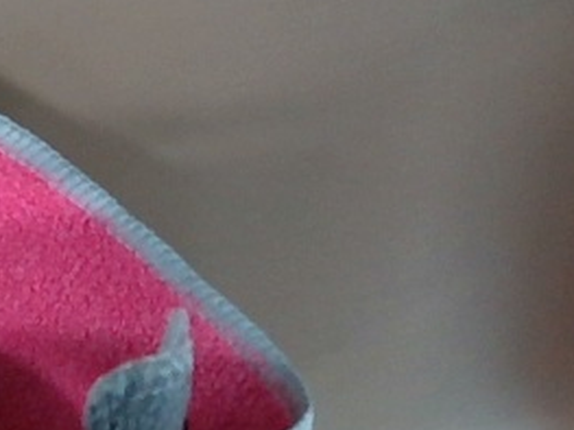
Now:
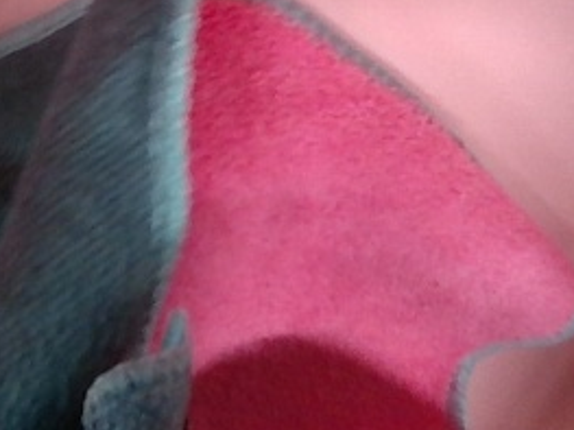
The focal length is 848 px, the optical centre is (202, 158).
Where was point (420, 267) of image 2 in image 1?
out of view
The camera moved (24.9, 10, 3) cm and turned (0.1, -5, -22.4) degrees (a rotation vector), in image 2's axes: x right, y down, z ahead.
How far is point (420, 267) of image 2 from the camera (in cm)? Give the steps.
In image 1: out of view, so can't triangulate
Estimated depth ~ 19.1 cm
